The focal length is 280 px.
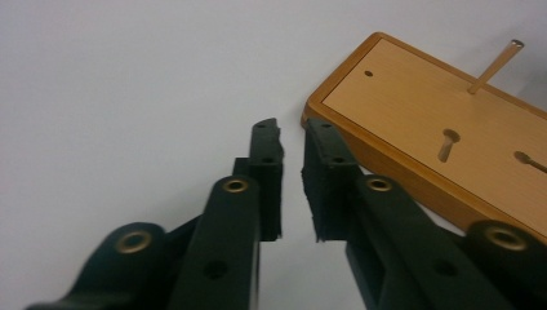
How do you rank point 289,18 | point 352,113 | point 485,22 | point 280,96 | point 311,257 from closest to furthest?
point 311,257
point 352,113
point 280,96
point 289,18
point 485,22

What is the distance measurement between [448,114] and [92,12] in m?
0.288

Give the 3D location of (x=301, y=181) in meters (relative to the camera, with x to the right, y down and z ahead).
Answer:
(0.016, 0.015, 0.166)

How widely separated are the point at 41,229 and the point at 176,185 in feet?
0.203

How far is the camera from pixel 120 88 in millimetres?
186

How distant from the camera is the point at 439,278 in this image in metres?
0.049

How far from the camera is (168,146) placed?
16.5 centimetres

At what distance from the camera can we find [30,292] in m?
0.114

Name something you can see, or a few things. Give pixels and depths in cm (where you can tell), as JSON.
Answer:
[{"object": "peg", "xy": [494, 63]}, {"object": "board", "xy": [437, 122], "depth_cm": 18.6}]

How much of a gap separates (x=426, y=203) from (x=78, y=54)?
0.254 metres

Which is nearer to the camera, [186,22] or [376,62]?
[376,62]

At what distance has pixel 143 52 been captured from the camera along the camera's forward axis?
0.211 m

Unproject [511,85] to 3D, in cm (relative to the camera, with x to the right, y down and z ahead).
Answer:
(22.3, -6.5, 26.0)

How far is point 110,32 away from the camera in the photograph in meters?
0.218

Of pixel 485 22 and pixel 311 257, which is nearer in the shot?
pixel 311 257

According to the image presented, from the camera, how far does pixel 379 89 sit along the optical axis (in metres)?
0.195

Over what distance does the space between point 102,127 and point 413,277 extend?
0.177 metres

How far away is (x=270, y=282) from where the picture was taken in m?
0.131
